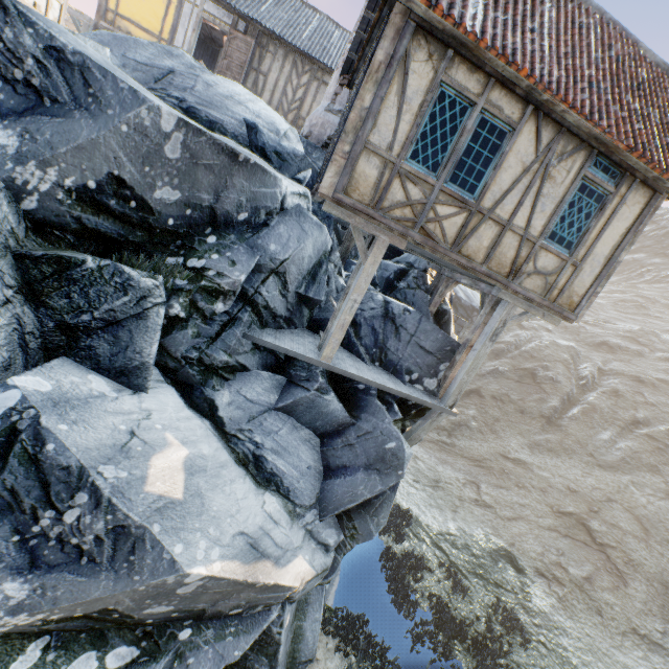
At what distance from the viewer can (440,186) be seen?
614 centimetres

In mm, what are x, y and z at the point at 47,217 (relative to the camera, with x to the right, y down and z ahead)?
(-3652, -1484, 4258)

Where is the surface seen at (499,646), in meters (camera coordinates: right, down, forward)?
(5.10, 9.66, 10.36)

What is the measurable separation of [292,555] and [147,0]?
20.7m

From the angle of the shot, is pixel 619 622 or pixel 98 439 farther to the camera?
pixel 619 622

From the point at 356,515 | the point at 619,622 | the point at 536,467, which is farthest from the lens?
the point at 536,467

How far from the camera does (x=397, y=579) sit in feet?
36.8

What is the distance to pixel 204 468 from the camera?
5246 millimetres

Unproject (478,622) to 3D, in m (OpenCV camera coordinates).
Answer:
(4.73, 9.47, 11.00)

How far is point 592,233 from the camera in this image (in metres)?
6.84

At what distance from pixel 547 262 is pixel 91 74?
8.00 m

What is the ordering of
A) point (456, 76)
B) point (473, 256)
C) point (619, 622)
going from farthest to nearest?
point (619, 622)
point (473, 256)
point (456, 76)

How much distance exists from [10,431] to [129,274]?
226 cm

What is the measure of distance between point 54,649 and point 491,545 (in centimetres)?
1497

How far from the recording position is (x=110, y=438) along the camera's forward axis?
405 centimetres

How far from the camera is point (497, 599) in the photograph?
11.9 m

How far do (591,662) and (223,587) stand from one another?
13.6m

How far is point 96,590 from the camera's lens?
12.3 ft

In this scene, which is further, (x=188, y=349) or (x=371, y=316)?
(x=371, y=316)

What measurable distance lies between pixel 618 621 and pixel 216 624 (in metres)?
15.3

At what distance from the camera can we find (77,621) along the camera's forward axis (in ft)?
14.1

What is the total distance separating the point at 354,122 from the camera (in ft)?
18.7

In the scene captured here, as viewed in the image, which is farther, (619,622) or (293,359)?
(619,622)
